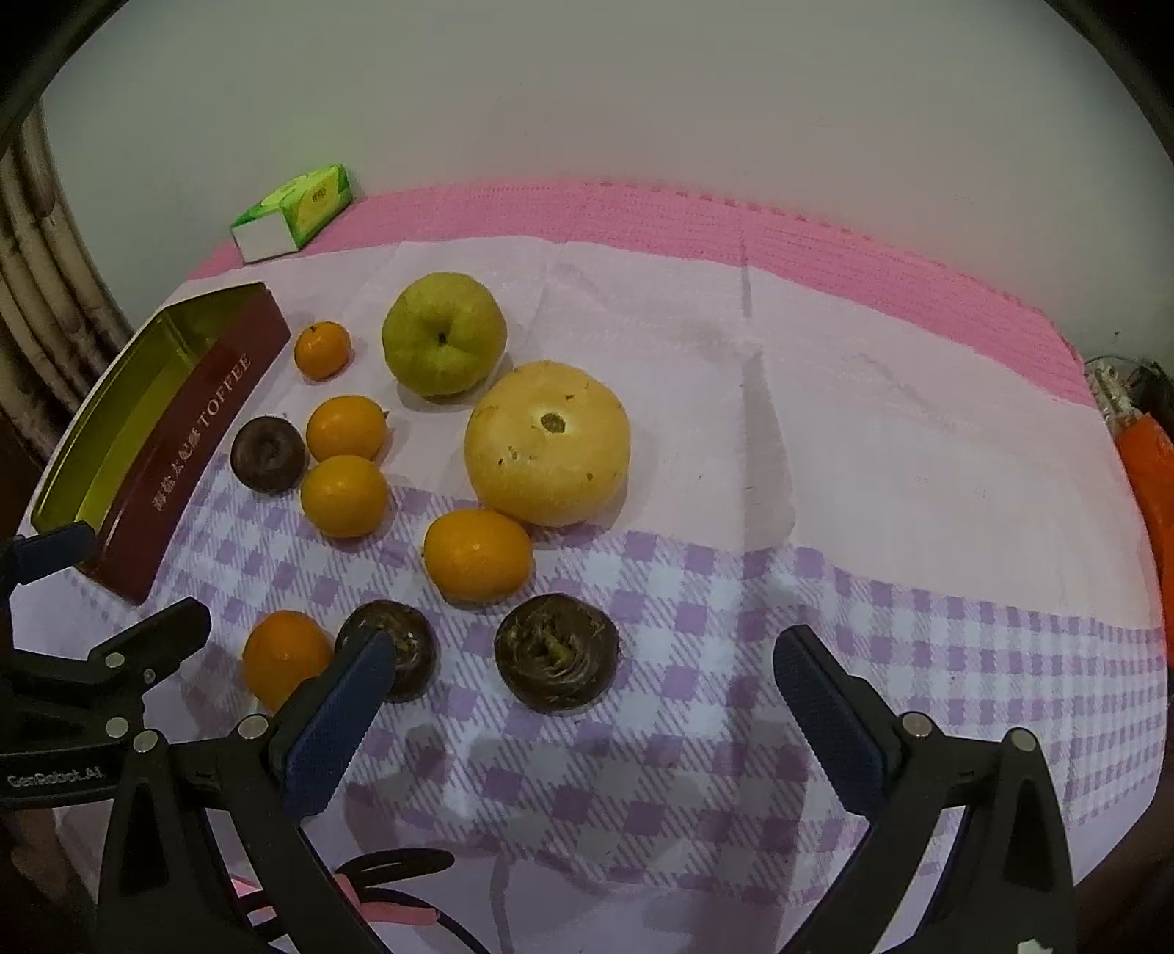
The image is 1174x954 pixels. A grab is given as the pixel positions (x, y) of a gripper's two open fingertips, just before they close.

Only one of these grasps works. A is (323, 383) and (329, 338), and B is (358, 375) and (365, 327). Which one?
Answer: A

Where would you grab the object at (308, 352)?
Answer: [[291, 376], [360, 353]]

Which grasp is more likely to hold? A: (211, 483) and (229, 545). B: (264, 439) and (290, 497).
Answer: B

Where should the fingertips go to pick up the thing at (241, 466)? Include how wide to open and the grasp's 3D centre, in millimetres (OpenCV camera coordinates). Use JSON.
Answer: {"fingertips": [[234, 498], [318, 429]], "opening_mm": 63, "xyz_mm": [-167, -19, 203]}

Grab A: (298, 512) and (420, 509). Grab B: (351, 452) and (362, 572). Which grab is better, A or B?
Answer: A

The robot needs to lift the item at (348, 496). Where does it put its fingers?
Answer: [[288, 565], [426, 456]]

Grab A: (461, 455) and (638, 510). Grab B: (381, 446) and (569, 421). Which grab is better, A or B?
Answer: A

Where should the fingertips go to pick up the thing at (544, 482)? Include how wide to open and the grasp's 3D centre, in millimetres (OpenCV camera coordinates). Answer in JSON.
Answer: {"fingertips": [[448, 472], [636, 529]], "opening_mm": 81, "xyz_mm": [-19, 0, 177]}

